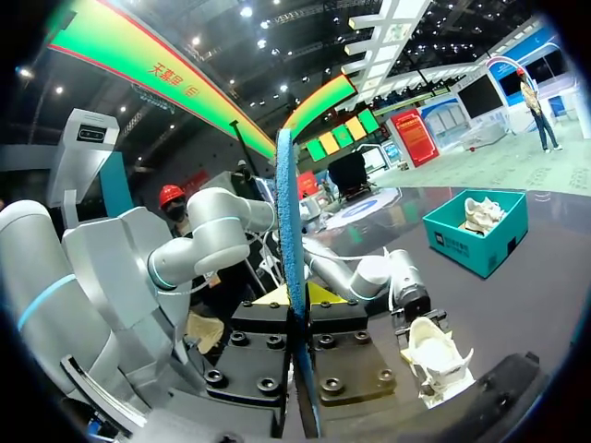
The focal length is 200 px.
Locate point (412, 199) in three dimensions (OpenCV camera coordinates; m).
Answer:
(2.587, -0.287, 3.961)

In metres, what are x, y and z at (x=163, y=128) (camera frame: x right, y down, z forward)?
(-4.787, -2.953, 5.232)

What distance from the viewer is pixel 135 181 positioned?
19.565 ft

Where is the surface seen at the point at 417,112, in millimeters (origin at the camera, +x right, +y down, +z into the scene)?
(4737, -4014, 6042)

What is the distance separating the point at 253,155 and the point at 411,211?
644.7 centimetres

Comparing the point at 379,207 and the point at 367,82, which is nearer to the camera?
the point at 379,207

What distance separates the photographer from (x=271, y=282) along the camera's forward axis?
221.8cm

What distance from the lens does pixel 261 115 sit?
7.43 metres

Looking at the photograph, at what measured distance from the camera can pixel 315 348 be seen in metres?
0.07

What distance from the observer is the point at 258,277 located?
213.1 cm

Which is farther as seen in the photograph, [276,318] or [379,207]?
[379,207]

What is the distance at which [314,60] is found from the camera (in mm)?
5576

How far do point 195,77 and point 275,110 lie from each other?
12.979 ft

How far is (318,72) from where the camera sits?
6.22 m

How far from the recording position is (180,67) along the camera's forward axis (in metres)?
3.52

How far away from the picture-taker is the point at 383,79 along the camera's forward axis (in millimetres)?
6752

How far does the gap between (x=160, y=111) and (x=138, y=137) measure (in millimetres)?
1319

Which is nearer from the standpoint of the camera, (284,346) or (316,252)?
(284,346)

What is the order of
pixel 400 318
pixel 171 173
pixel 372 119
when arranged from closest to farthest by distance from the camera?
pixel 400 318
pixel 171 173
pixel 372 119

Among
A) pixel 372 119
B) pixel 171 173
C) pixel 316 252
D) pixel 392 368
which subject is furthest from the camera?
pixel 372 119

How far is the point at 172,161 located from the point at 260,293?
7110 millimetres

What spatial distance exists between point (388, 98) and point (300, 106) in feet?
15.07

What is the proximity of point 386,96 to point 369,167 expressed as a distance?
400.2 centimetres
